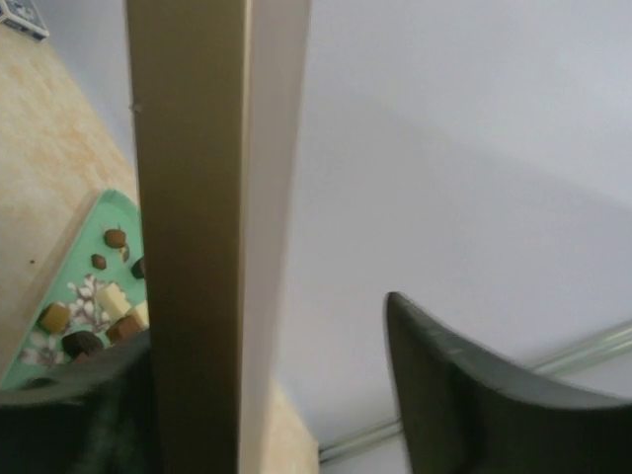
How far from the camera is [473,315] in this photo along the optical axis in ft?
2.511

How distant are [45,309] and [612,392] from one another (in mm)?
913

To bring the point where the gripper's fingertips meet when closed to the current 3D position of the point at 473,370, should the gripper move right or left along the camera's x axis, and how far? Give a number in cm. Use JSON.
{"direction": "right", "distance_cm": 3.6}

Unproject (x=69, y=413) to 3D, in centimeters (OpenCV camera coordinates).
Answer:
(-3.6, 2.6, 6.1)

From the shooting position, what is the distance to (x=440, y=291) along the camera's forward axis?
74.6 centimetres

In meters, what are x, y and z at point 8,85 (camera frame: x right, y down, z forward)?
(-0.336, -0.165, 0.457)

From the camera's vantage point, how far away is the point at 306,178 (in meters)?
0.666

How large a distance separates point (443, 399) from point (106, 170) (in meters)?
0.578

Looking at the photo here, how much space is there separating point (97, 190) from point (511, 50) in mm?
589

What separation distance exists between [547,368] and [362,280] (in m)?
0.387

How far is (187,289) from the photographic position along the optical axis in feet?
0.211

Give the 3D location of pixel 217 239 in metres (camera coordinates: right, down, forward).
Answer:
(-0.014, 0.000, 0.061)

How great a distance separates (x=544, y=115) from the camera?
636mm

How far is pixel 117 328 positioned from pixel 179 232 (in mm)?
412

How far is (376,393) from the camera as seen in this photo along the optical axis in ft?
2.720

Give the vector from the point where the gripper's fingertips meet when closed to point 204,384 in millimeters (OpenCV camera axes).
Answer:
(-13, 3, -78)

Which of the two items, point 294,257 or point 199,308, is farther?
point 294,257

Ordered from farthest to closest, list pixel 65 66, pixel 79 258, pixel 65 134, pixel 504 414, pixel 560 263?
pixel 560 263 > pixel 65 66 > pixel 65 134 > pixel 79 258 > pixel 504 414

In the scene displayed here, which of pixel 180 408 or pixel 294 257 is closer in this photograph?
pixel 180 408

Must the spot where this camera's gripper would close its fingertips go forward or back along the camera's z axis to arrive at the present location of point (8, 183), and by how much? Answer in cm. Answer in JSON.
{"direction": "forward", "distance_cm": 24.6}

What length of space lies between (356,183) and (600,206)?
1.309ft

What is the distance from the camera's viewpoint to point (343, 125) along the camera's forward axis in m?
0.637

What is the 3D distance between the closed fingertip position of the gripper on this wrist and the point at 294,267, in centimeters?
57.6

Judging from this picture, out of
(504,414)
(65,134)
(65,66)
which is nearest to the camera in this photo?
(504,414)

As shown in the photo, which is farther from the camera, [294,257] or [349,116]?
[294,257]

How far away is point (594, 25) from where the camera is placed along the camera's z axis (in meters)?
0.591

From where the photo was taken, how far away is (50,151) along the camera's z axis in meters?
0.472
